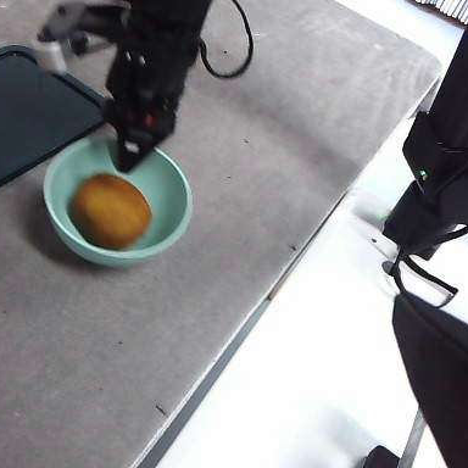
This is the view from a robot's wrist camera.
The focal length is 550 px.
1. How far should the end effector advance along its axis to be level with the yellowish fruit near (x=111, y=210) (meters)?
Around 0.324 m.
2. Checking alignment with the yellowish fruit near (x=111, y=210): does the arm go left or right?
Left.
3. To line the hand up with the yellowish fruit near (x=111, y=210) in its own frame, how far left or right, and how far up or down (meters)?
0.068 m to the left, 0.120 m down.
